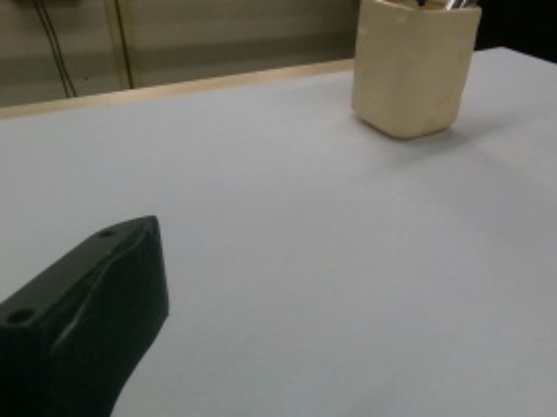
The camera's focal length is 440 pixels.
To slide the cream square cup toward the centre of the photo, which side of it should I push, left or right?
right
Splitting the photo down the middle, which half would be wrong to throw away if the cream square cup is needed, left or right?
right
